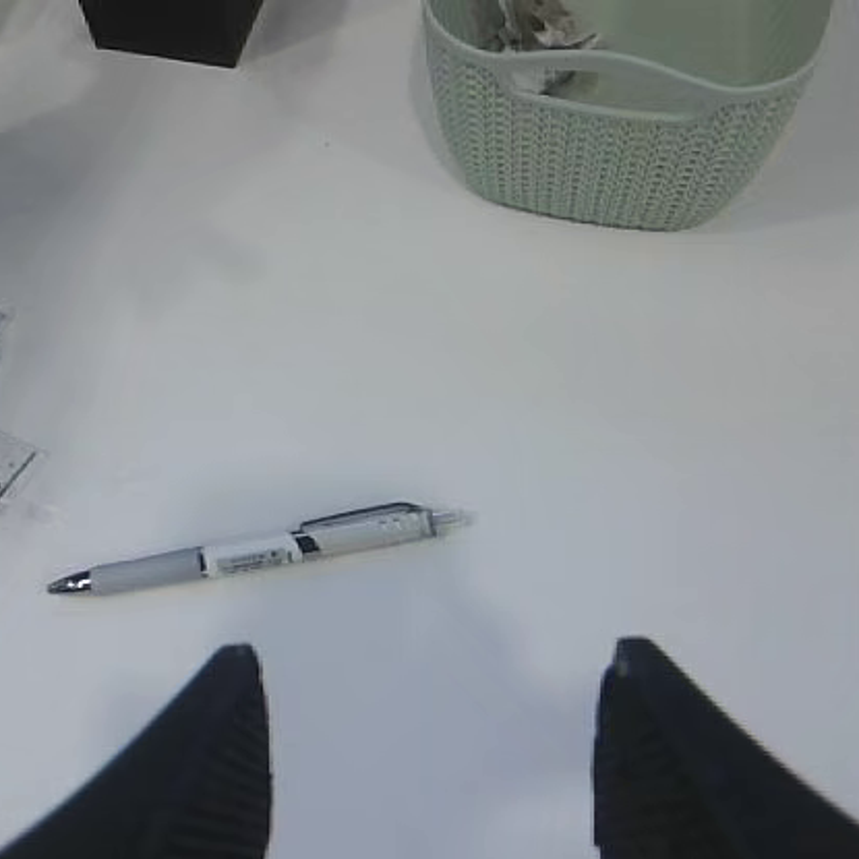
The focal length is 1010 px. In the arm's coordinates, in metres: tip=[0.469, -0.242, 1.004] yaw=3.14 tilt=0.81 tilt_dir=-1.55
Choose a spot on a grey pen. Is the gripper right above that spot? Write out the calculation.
Grey pen: at (255, 551)
Going straight down, the gripper lands at: (434, 797)
Gap right in the picture ≈ -0.063 m
Gap up in the picture ≈ 0.085 m
Picture right, in the arm's axes = (cos(yaw), sin(yaw)) = (cos(3.14), sin(3.14)) = (-1.000, 0.002)
Picture up, in the arm's axes = (-sin(yaw), cos(yaw)) = (-0.002, -1.000)
Move = gap right × picture right + gap up × picture up = -0.063 × (-1.000, 0.002) + 0.085 × (-0.002, -1.000) = (0.063, -0.085) m
Goal = tip + move = (0.469, -0.242) + (0.063, -0.085) = (0.532, -0.327) m
Distance to move = √(0.063² + (-0.085)²) = 0.106 m
Lined up (within 0.02 m)? 0.106 ≥ 0.02, so no
